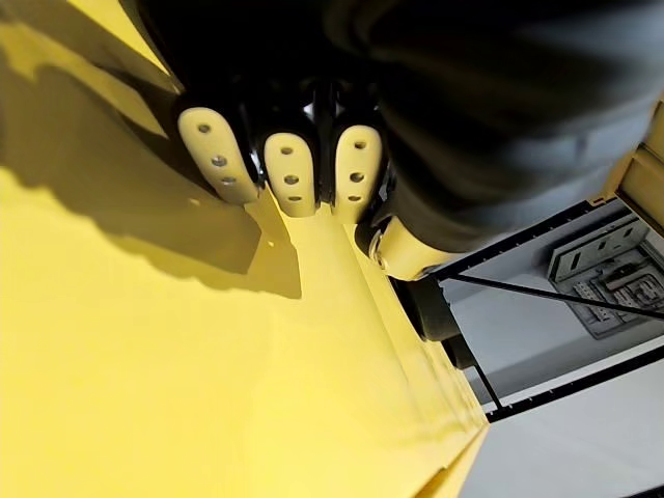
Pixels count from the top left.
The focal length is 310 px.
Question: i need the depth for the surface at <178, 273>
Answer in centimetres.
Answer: about 7.2 centimetres

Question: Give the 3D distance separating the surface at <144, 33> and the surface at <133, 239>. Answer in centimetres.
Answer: about 5.1 centimetres

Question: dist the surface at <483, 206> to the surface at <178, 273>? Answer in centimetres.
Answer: about 7.2 centimetres

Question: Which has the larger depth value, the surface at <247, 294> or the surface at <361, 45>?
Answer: the surface at <247, 294>

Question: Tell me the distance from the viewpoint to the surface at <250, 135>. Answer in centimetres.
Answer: about 7.9 centimetres

